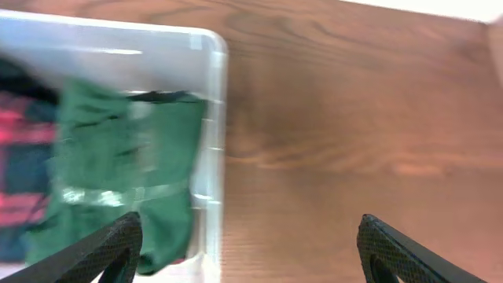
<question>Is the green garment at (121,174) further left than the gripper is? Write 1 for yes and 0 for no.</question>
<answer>1</answer>
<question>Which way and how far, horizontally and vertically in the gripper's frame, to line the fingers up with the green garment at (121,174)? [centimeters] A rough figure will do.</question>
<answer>Left 11 centimeters, down 4 centimeters.</answer>
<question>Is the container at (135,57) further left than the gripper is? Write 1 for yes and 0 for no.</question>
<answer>1</answer>
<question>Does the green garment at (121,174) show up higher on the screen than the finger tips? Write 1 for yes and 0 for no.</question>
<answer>1.</answer>
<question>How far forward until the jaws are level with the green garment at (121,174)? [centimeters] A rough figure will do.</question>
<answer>11 centimeters.</answer>
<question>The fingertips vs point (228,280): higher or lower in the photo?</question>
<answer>Higher.</answer>
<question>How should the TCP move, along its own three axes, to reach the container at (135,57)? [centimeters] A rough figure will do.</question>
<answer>Left 14 centimeters, up 3 centimeters, forward 26 centimeters.</answer>
